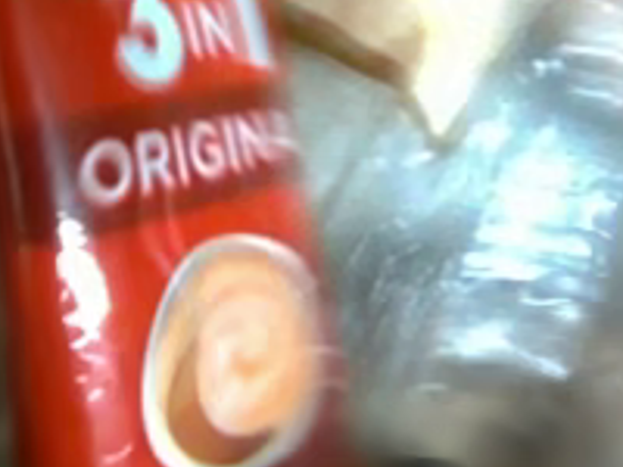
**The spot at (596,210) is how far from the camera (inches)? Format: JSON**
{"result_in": 4.9}

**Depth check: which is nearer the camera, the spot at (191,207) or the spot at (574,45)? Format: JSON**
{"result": "spot at (191,207)"}

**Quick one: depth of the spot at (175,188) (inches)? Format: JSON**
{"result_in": 2.7}

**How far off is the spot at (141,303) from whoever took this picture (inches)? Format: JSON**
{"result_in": 2.6}

